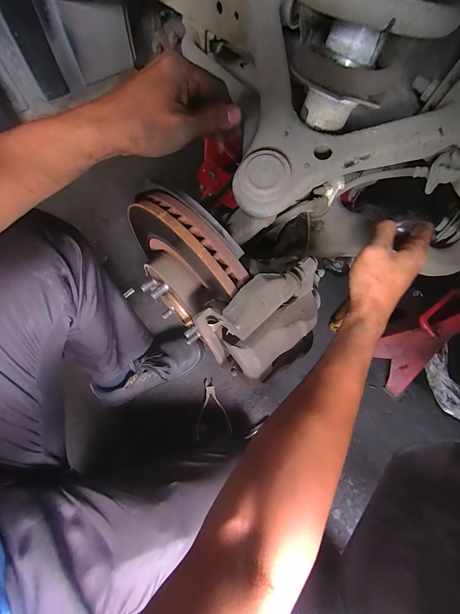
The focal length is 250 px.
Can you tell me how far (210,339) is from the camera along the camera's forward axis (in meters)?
0.30

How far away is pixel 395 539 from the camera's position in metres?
0.29

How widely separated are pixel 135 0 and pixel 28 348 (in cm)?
70.5

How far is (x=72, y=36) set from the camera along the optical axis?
46.3cm

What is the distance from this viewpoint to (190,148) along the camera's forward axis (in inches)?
31.70

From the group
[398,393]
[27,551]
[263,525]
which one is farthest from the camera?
[398,393]

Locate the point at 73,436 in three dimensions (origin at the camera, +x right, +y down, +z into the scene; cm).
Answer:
(-38.7, 32.2, 61.4)

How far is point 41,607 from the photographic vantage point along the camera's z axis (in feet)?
0.89

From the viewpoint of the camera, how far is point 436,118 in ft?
0.82

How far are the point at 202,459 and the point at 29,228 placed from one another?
456 mm

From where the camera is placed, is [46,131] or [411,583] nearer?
[46,131]

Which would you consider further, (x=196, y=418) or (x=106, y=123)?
(x=196, y=418)

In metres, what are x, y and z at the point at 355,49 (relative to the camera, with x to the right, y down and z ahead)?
(0.125, -0.256, 0.247)

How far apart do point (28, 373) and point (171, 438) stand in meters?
0.39

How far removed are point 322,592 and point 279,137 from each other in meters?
0.67

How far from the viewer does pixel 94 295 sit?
1.194ft

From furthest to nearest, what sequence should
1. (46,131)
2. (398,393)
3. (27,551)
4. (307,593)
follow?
(398,393)
(307,593)
(27,551)
(46,131)

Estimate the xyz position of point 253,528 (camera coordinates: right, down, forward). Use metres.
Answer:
(0.019, 0.174, 0.188)

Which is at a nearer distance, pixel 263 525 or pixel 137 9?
pixel 263 525

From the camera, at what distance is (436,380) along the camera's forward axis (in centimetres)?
65.8

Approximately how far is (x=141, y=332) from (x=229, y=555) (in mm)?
420

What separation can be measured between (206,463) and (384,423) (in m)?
0.51

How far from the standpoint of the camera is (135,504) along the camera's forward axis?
359 millimetres
